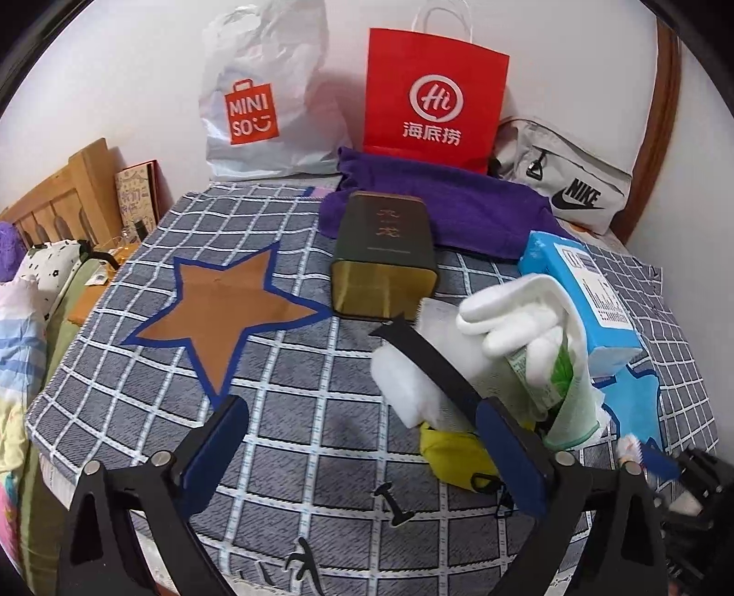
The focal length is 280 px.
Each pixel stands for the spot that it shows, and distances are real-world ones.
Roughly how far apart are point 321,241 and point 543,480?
0.291 m

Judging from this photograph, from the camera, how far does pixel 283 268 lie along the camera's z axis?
0.893ft

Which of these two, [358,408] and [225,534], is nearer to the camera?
[225,534]

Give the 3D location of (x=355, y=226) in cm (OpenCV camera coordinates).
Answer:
(-0.9, -5.8, 22.6)

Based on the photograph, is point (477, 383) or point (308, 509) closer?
point (308, 509)

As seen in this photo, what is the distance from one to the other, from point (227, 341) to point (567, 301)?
23.8 centimetres

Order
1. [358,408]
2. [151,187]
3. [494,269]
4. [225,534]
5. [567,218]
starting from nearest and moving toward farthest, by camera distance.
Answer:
1. [225,534]
2. [358,408]
3. [494,269]
4. [567,218]
5. [151,187]

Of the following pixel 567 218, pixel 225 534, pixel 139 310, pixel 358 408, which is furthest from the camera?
pixel 567 218

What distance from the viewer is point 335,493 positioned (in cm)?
13.9

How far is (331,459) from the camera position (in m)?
0.154

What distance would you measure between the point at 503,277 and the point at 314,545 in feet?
0.999

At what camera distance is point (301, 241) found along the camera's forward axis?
0.304m

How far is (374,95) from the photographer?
14.78 inches

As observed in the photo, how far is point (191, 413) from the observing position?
0.162 metres

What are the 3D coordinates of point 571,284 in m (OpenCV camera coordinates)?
(0.190, -0.016, 0.214)

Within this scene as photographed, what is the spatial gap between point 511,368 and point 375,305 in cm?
11.4

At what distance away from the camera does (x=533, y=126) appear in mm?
378

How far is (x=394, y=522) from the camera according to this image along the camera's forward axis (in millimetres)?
129

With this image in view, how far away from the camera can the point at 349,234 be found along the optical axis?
0.218 m

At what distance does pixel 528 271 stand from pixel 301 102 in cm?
36.3

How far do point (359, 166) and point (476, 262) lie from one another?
23.8 centimetres

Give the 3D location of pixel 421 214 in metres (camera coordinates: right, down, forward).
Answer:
(0.050, -0.078, 0.252)

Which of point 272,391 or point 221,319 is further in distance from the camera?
point 221,319
